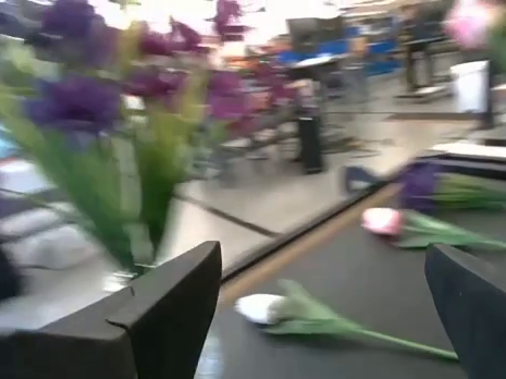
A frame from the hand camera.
In image space, the end effector points at the flowers @ (320, 316) after moving down.
Looking down the gripper's axis, the fingertips are behind the flowers @ (320, 316) by 209 mm.
